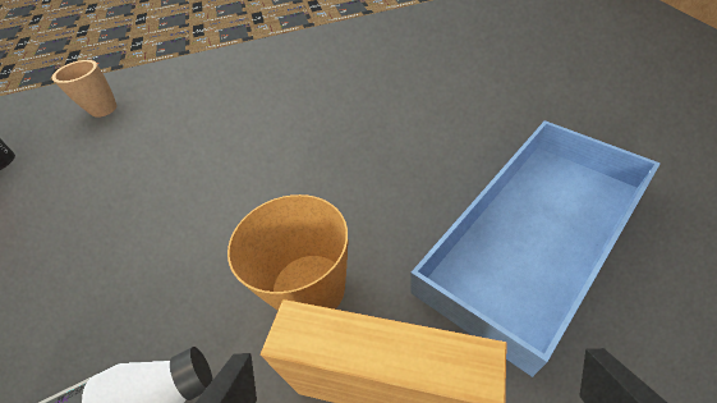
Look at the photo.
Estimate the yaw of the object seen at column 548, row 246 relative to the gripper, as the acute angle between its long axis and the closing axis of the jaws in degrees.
about 50 deg
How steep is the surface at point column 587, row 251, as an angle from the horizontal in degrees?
about 0 deg
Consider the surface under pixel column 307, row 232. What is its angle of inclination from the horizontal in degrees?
about 80 deg
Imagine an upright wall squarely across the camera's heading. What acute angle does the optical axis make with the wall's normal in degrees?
about 48 deg
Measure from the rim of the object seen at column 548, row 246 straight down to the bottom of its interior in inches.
about 1.1 inches
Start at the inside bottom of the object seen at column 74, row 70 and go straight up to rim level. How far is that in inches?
about 2.0 inches
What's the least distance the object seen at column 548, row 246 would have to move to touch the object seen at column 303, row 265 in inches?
about 1.8 inches
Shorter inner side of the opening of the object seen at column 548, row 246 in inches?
about 3.7 inches
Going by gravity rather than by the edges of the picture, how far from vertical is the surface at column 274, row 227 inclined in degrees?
about 9 deg
